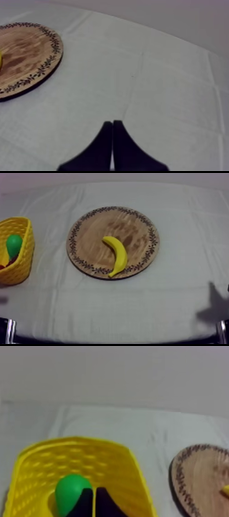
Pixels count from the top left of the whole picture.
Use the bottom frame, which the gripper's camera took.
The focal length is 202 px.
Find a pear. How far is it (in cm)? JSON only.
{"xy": [70, 493], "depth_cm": 30.3}
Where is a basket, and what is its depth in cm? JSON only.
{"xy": [32, 457], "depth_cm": 31.7}
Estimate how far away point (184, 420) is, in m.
0.622
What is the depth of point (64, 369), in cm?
63.9
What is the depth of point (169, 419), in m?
0.621
